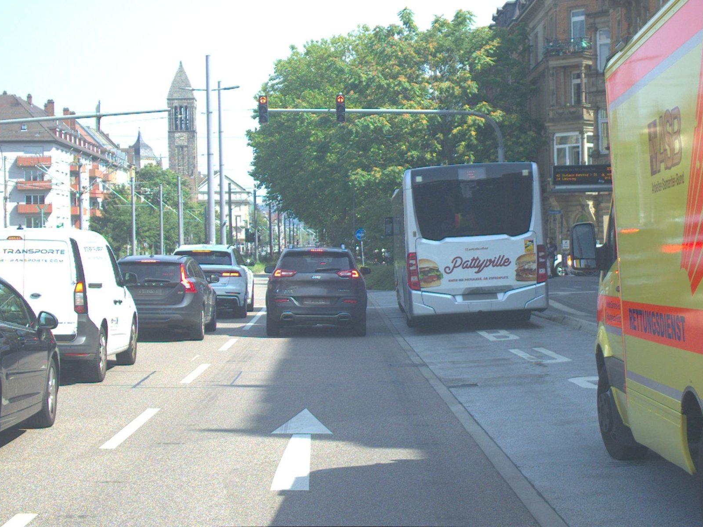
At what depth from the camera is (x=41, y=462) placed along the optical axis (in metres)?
10.9

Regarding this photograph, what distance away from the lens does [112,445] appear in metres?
11.9

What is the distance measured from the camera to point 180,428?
13.0 m

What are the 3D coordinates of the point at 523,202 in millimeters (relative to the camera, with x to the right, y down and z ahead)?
(3085, -1081, 26942)

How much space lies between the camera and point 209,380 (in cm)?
1800

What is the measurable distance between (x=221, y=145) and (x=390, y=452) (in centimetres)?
5464

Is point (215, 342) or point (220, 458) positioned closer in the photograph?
point (220, 458)

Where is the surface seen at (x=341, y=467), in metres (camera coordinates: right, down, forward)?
(-0.07, 1.45, 10.73)

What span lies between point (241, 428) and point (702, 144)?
7187 mm

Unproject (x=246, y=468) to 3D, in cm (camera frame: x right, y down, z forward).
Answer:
(-74, 144, 1060)

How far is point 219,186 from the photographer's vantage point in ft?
215

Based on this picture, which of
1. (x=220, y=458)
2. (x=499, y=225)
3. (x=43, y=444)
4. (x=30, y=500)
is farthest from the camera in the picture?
(x=499, y=225)

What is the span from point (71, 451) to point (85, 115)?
33285mm

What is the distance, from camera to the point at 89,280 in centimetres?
1710

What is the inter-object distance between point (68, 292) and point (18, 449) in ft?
17.9

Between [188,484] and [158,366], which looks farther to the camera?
[158,366]

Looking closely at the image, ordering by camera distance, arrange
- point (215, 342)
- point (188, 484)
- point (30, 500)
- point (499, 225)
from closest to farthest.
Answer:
point (30, 500), point (188, 484), point (215, 342), point (499, 225)

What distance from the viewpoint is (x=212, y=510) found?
886 cm

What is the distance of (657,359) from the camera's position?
8385 millimetres

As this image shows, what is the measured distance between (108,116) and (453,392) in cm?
2929

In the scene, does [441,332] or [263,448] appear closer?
[263,448]

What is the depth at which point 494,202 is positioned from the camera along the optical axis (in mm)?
26909

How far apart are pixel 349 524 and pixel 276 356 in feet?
45.2
